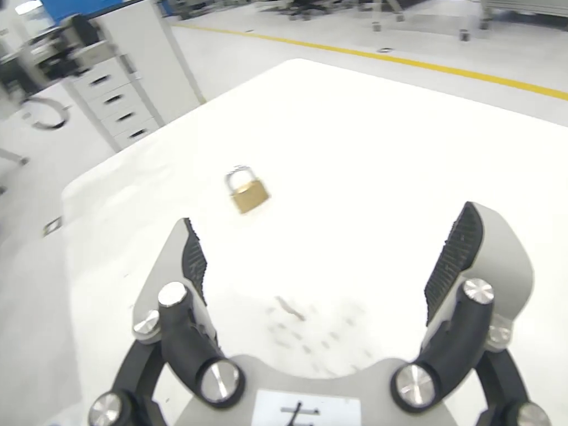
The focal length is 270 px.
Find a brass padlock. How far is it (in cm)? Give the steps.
Location: (251, 194)
Edge pixels: (231, 195), (258, 179)
Apparent span = sqrt((258 - 231)^2 + (195 - 179)^2) = 31 px
Actual span: about 3.9 cm
Distance from the camera = focal length * actual span / apparent span = 270 * 3.9 / 31 = 34.0 cm
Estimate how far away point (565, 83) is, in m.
1.527
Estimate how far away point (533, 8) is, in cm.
217.4
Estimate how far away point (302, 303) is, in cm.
23.8
